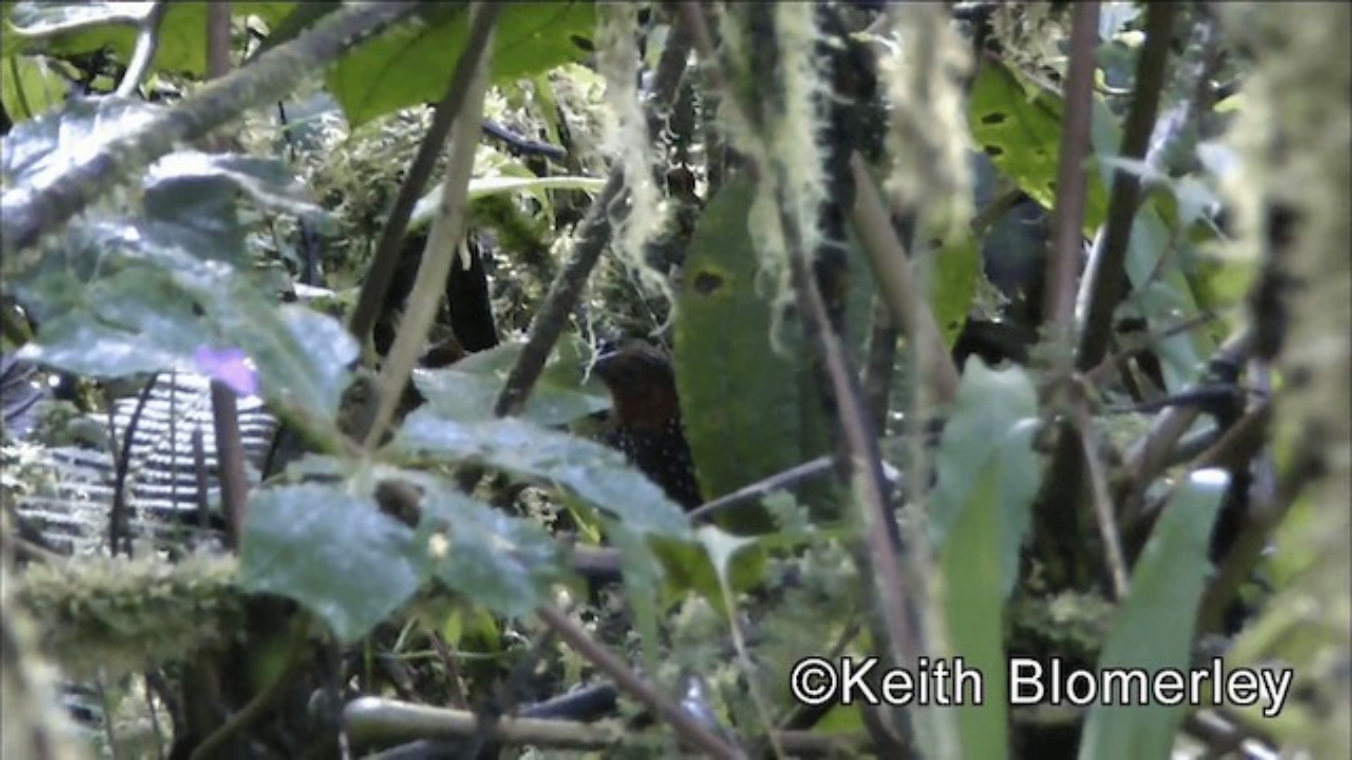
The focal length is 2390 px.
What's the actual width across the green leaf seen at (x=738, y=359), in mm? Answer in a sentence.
The width across the green leaf seen at (x=738, y=359) works out to 62 mm.
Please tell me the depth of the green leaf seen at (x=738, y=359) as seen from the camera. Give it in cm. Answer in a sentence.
Seen from the camera, the green leaf seen at (x=738, y=359) lies at a depth of 116 cm.
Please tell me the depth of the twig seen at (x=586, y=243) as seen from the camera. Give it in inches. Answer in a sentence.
The range from the camera to the twig seen at (x=586, y=243) is 46 in.
